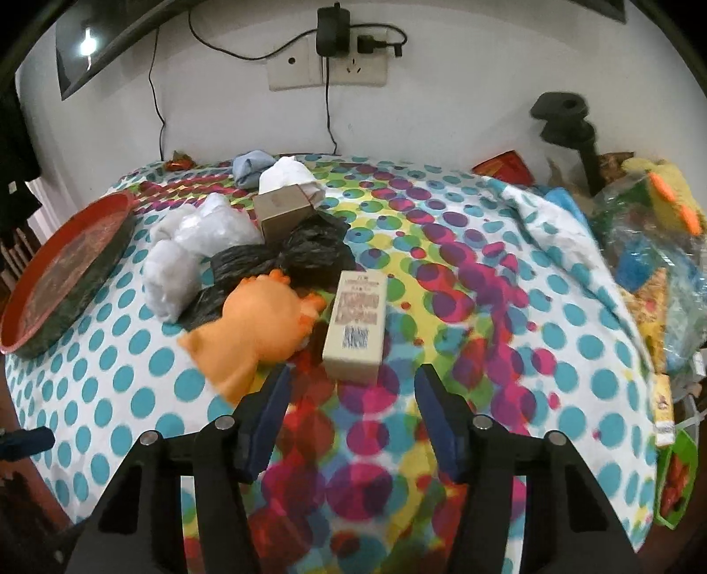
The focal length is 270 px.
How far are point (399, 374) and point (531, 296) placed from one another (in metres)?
0.13

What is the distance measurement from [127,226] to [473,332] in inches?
15.23

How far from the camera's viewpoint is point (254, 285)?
14.3cm

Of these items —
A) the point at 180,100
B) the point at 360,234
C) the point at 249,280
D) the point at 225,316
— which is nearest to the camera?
the point at 225,316

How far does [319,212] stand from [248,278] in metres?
0.07

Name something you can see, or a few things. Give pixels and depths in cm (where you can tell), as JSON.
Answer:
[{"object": "orange toy animal", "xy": [254, 326], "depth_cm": 13.1}, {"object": "black stand", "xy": [570, 128]}, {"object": "black plastic bag", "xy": [291, 261], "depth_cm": 18.1}, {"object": "dotted tablecloth", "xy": [132, 353], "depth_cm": 16.1}, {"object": "cream printed box", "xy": [358, 326], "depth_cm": 14.1}, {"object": "brown carton", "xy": [283, 207], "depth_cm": 19.4}]

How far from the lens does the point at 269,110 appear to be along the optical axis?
32.7 cm

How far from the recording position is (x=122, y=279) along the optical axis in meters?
0.22

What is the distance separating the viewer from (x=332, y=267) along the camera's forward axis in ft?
0.59

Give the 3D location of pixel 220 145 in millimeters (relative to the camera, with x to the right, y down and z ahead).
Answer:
(-234, -276, 384)

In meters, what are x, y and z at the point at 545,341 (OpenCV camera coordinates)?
(0.140, 0.030, 0.159)

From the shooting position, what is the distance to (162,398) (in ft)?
0.46

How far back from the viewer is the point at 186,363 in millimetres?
158

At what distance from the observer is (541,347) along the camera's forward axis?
157 mm

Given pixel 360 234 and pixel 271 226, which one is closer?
pixel 271 226

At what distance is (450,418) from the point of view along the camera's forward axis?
0.07m

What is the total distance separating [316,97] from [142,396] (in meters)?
0.40

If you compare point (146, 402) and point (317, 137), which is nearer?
point (146, 402)
